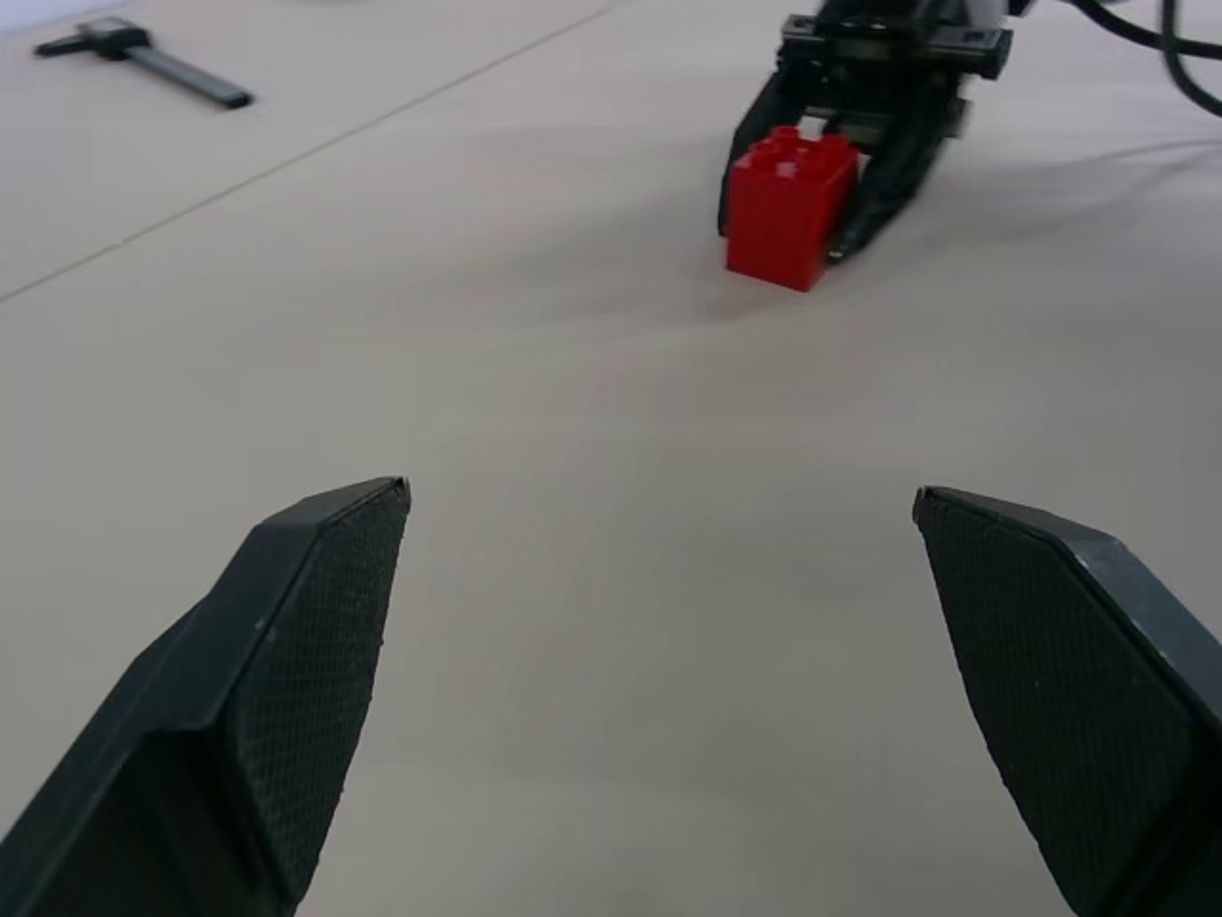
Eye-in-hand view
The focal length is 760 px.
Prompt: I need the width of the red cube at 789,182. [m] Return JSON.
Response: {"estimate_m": 0.037}

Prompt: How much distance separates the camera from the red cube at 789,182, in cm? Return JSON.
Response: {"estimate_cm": 24.0}

